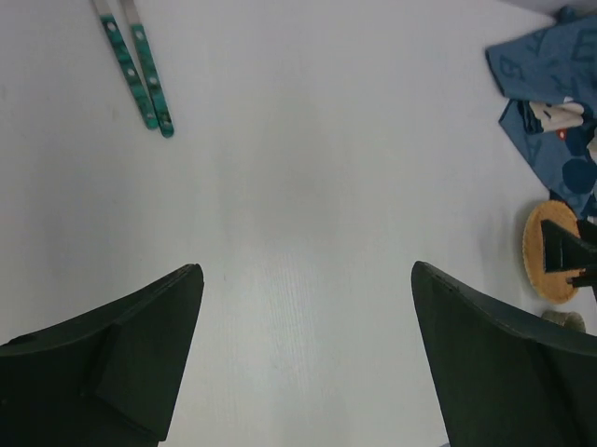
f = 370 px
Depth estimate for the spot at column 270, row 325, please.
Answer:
Roughly 40.8 cm.
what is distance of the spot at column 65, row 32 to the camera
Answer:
Roughly 34.4 cm.
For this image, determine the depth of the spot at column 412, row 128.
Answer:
About 52.7 cm from the camera.
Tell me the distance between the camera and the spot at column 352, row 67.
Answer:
48.9 cm, roughly.
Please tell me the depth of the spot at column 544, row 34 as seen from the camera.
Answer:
Roughly 67.4 cm.
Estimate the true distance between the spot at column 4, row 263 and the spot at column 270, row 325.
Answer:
~25.5 cm
